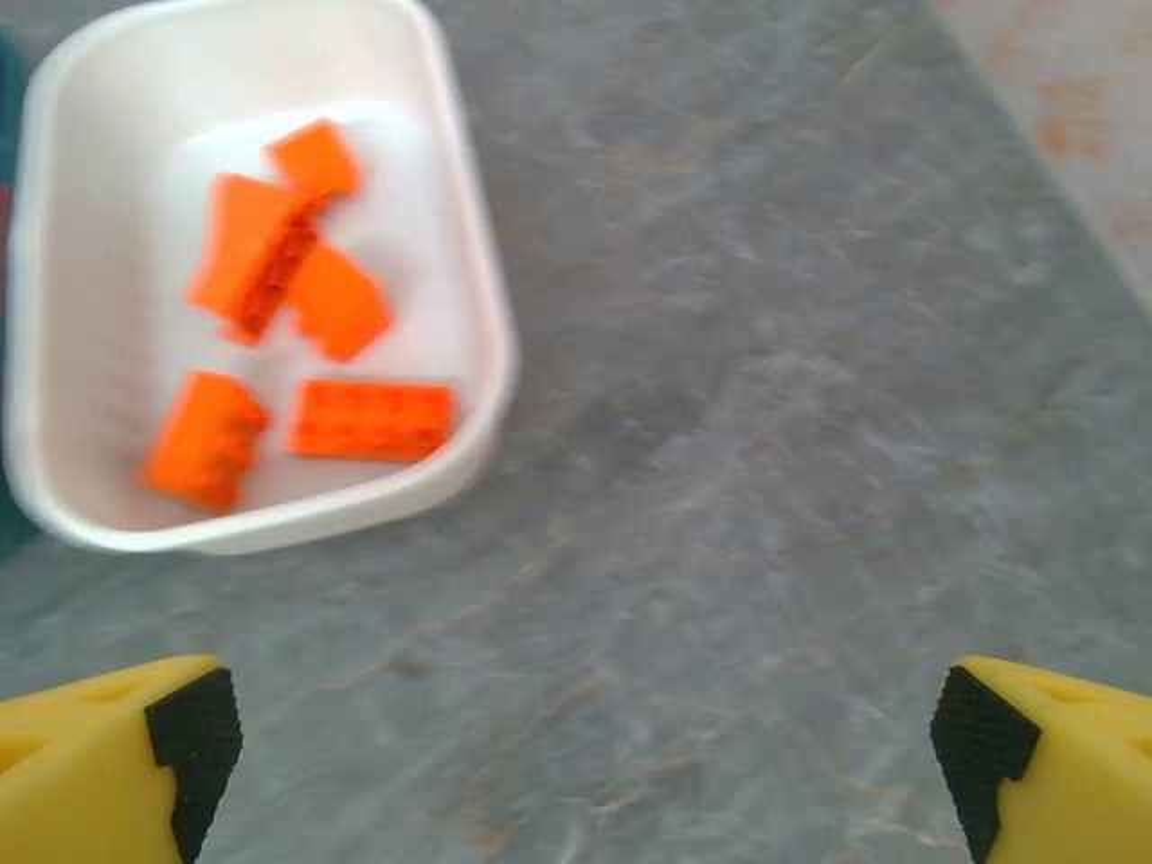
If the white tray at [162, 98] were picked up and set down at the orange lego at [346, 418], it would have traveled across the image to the right.
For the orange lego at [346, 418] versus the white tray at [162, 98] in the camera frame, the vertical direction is down.
